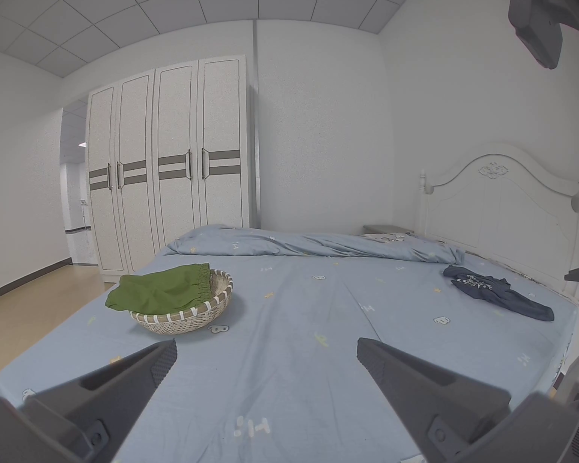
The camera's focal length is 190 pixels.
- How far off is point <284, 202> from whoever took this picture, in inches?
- 80.0 inches
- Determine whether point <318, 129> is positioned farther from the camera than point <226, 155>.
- yes
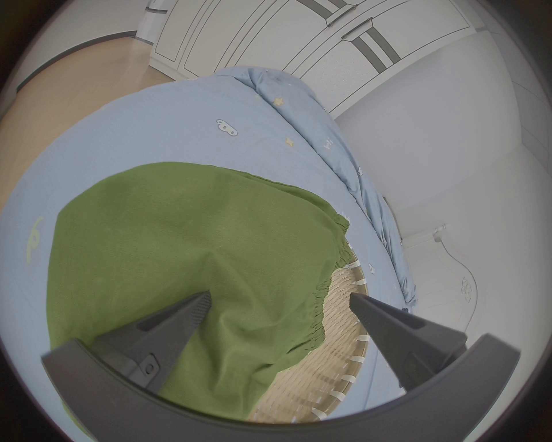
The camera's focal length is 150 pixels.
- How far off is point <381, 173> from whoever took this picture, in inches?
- 56.5 inches
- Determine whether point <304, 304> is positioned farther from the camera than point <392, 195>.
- no
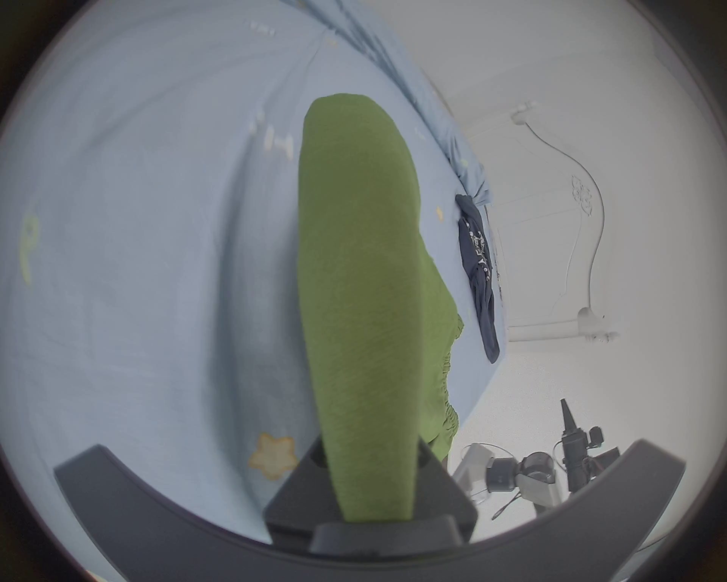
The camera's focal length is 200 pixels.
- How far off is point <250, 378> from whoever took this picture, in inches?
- 4.2 inches
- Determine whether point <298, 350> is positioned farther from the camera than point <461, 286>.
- no
